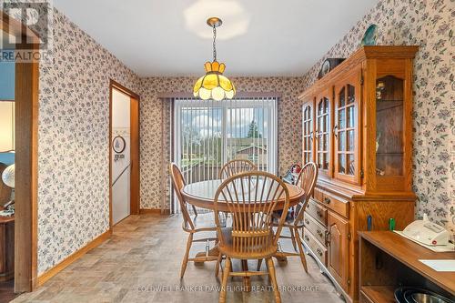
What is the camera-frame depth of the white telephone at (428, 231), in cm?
140.2
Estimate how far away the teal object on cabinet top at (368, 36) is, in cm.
217.0
